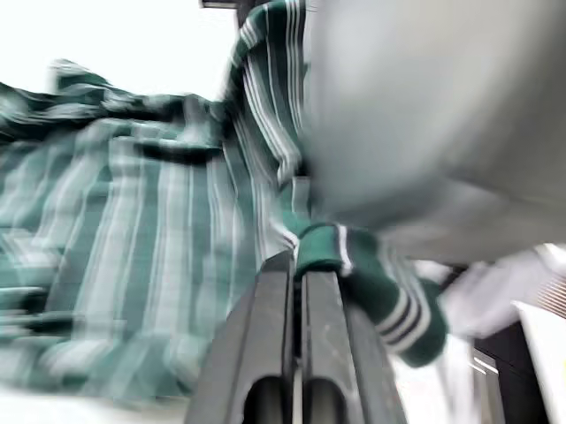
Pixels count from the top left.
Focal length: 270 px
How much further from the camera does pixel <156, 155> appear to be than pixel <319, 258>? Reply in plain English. My estimate is 17.3 cm.
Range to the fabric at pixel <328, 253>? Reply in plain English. 7.7 cm, roughly.
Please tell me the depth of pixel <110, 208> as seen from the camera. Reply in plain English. 21.0 cm or so.
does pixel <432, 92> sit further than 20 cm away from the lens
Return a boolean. False
